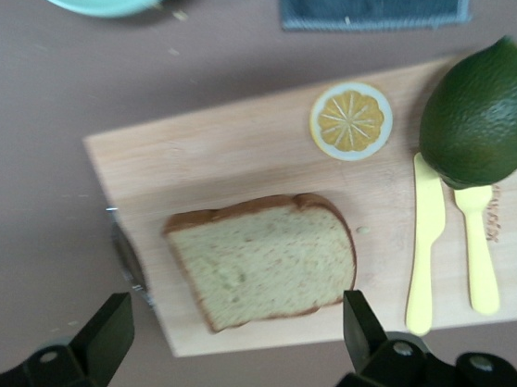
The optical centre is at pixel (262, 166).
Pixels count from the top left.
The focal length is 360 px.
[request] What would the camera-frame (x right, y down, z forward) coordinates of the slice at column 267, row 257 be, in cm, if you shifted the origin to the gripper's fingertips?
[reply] 1.5, 1.4, 12.7
